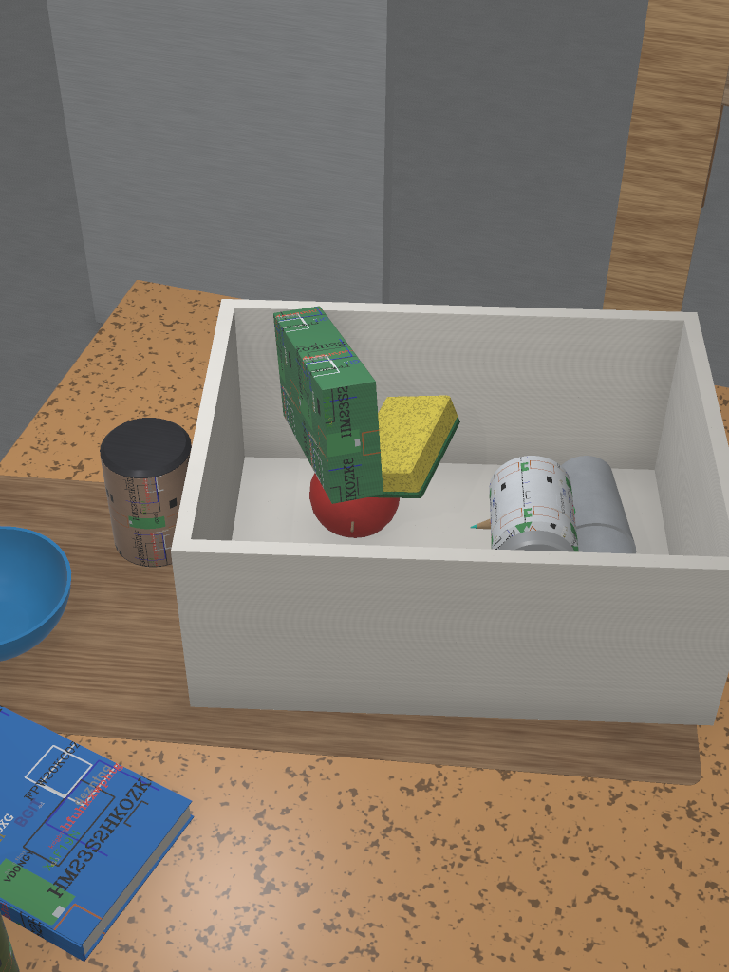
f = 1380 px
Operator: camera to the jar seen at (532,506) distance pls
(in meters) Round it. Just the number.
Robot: 1.01
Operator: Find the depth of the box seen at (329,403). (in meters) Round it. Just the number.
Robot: 1.00
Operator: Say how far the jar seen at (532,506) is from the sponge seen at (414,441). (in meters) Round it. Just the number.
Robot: 0.14
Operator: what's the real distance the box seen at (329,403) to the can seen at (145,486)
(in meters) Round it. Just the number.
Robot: 0.19
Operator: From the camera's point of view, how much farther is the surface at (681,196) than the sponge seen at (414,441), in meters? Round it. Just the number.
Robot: 1.14
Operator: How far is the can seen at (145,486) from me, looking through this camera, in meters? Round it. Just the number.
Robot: 1.10
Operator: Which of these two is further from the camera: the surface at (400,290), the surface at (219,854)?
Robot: surface at (400,290)
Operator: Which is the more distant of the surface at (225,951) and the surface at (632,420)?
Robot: surface at (632,420)
